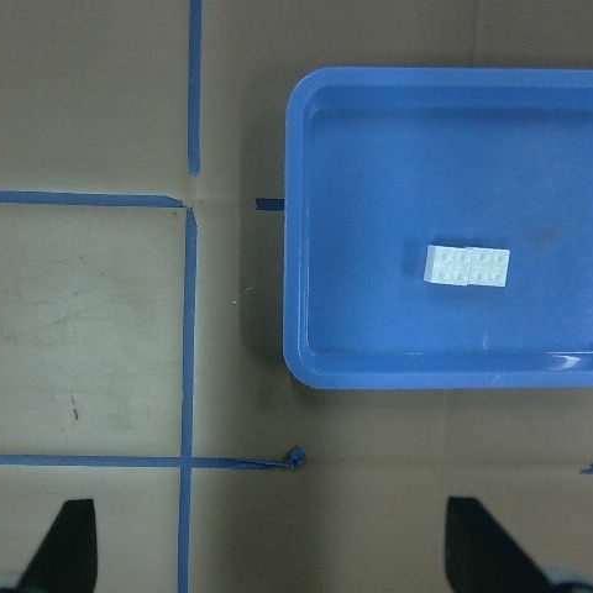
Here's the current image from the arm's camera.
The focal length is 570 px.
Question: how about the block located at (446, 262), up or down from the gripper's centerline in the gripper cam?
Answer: Up.

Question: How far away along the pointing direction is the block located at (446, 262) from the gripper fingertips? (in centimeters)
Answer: 34.1 centimetres.

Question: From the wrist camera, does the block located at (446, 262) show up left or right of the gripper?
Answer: Right.

